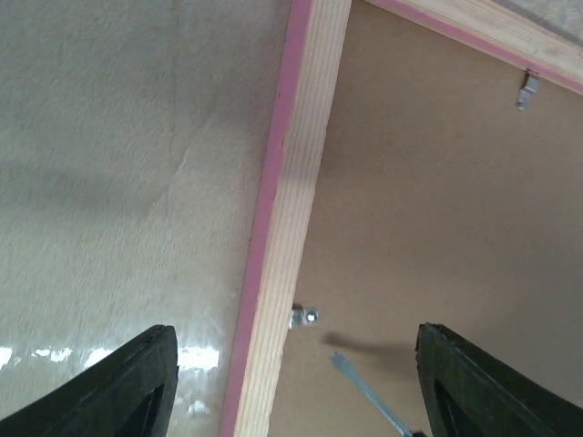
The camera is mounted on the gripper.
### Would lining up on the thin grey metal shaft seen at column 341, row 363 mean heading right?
Yes

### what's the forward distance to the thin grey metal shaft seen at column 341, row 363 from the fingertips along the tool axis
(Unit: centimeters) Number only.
5.1

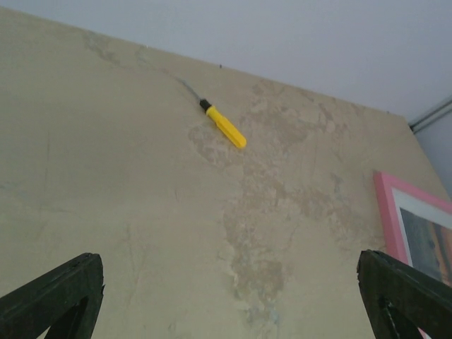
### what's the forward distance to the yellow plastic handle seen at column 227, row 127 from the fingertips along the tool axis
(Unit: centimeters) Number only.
35.0

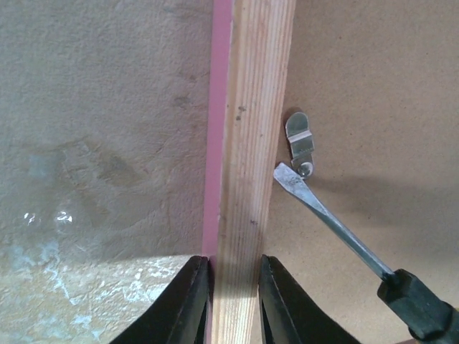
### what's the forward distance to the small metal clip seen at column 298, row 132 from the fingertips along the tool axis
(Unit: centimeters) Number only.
1.5

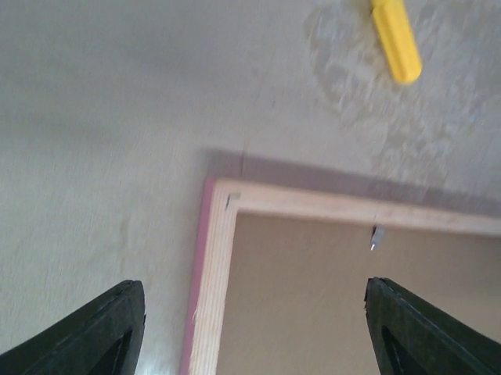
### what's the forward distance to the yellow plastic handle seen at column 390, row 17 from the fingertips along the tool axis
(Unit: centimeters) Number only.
16.3

